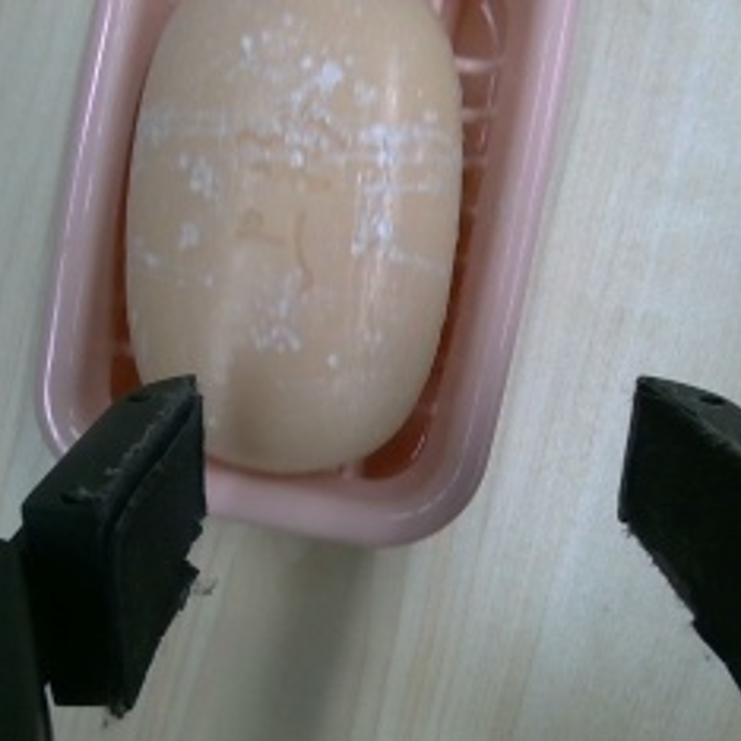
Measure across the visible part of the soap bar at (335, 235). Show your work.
True span ≈ 5.5 cm
Endpoints: (128, 235), (454, 235)
Apparent span = 454 - 128 = 326 px
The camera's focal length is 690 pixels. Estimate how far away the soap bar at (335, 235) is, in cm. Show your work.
Distance = focal length × true span / apparent span = 690 × 5.5 / 326 = 11.6 cm
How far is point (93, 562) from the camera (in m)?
0.066
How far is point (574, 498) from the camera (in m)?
0.158
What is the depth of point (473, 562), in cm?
15.9
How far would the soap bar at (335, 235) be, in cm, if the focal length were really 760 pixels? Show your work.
Distance = focal length × true span / apparent span = 760 × 5.5 / 326 = 12.8 cm
